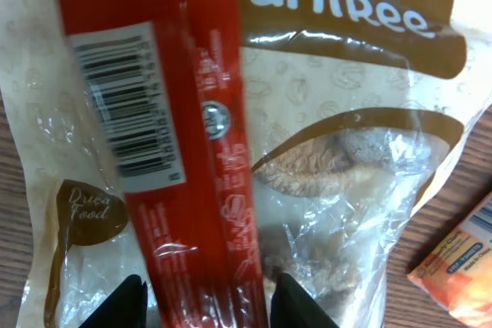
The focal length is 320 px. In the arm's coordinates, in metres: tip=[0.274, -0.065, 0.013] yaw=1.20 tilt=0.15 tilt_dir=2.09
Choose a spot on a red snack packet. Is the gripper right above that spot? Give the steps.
Red snack packet: at (193, 215)
Spot straight below the gripper: (200, 292)
Error right in the picture: about -0.003 m
Error up in the picture: about 0.033 m
Picture right, in the arm's axes = (cos(yaw), sin(yaw)) = (cos(1.20), sin(1.20)) = (0.362, 0.932)
Picture up, in the arm's axes = (-sin(yaw), cos(yaw)) = (-0.932, 0.362)
Move = error right * picture right + error up * picture up = -0.003 * (0.362, 0.932) + 0.033 * (-0.932, 0.362) = (-0.032, 0.009) m
Goal = tip + move = (0.274, -0.065) + (-0.032, 0.009) = (0.242, -0.056) m
Length of the move = sqrt((-0.032)^2 + 0.009^2) = 0.033 m
Lined up (within 0.02 m)? 0.033 >= 0.02, so no
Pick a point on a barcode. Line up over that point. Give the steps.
Barcode: at (116, 52)
Spot straight below the gripper: (200, 292)
Error right in the picture: about -0.017 m
Error up in the picture: about 0.066 m
Picture right, in the arm's axes = (cos(yaw), sin(yaw)) = (cos(1.20), sin(1.20)) = (0.362, 0.932)
Picture up, in the arm's axes = (-sin(yaw), cos(yaw)) = (-0.932, 0.362)
Move = error right * picture right + error up * picture up = -0.017 * (0.362, 0.932) + 0.066 * (-0.932, 0.362) = (-0.068, 0.008) m
Goal = tip + move = (0.274, -0.065) + (-0.068, 0.008) = (0.206, -0.057) m
Length of the move = sqrt((-0.068)^2 + 0.008^2) = 0.068 m
Lined up before the move (within 0.02 m)? 0.068 >= 0.02, so no
